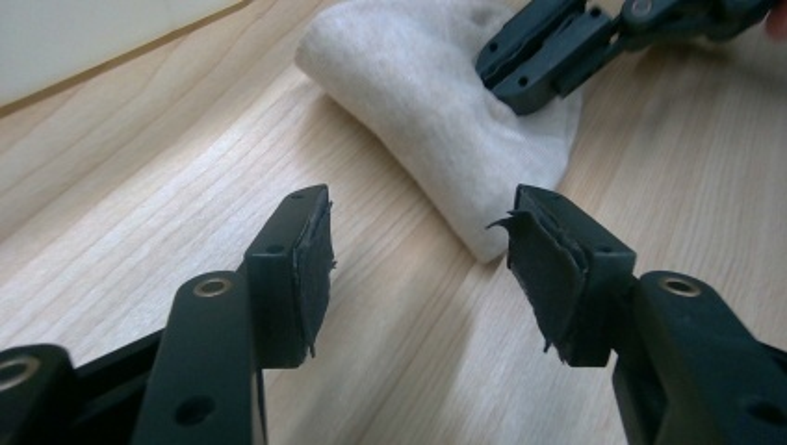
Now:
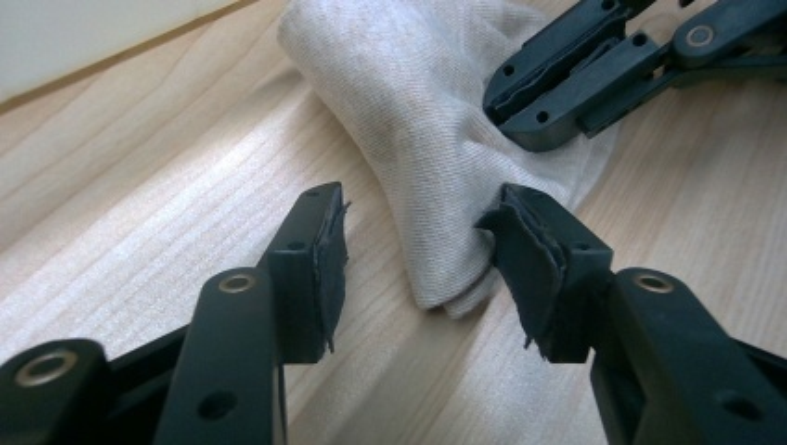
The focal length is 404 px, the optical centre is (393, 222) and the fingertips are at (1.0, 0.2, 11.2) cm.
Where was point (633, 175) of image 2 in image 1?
[595, 138]
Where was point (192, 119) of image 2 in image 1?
[172, 121]
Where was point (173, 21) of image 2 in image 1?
[151, 34]
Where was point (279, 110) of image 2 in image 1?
[252, 110]
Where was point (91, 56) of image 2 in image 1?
[76, 68]
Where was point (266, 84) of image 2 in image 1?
[240, 88]
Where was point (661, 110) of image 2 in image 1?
[615, 76]
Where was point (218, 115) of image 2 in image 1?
[196, 117]
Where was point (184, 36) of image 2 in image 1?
[162, 47]
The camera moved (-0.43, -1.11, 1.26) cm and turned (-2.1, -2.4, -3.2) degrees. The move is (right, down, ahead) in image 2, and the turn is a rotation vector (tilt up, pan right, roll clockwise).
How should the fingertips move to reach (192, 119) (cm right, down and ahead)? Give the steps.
Same point in image 1: (172, 121)
Lens distortion: small
With the camera's turn undone = (172, 121) rotated by (2.1, 2.4, 3.2) degrees = (198, 96)
Disparity in y = 96 - 119 = -23 px
Pixels from centre = 96 - 222 = -126 px
Depth = (focal length * move down - pixels from centre * move ahead) / disparity = (404 * (-1.11) - (-126) * 1.26) / (-23) = (-448.44 - (-158.76)) / (-23) = -289.68 / (-23) = 12.6 cm
Right of the camera = (x - centre x) * depth / focal length = (192 - 393) * 12.6 / 404 = -6.3 cm
Down from the camera = (y - centre y) * depth / focal length = (119 - 222) * 12.6 / 404 = -3.2 cm
Offset = (right, down, depth) - fingertips = (-6.3, -3.2, 12.6) - (1.0, 0.2, 11.2) = (-7.3, -3.4, 1.4) cm
Would closing now pinch that exact spot? no
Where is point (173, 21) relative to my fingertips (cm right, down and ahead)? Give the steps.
Same point in image 1: (151, 34)
Lens distortion: small
With the camera's turn undone = (151, 34) rotated by (2.1, 2.4, 3.2) degrees = (180, 8)
Disparity in y = 8 - 21 = -13 px
Pixels from centre = 8 - 222 = -214 px
Depth = (focal length * move down - pixels from centre * move ahead) / disparity = (404 * (-1.11) - (-214) * 1.26) / (-13) = (-448.44 - (-269.64)) / (-13) = -178.8 / (-13) = 13.8 cm
Right of the camera ~ -7.7 cm
Down from the camera ~ -7.0 cm
Offset = (right, down, depth) - fingertips = (-7.7, -7.0, 13.8) - (1.0, 0.2, 11.2) = (-8.7, -7.2, 2.6) cm
Would closing now pinch that exact spot? no
